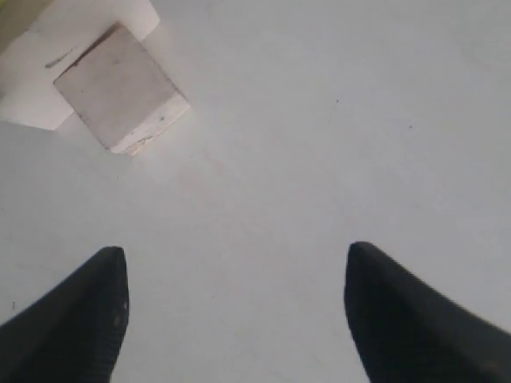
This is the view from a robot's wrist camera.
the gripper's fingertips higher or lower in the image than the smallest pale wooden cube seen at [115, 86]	lower
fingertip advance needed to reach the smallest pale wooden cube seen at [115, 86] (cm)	8.2
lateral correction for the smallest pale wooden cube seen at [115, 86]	left
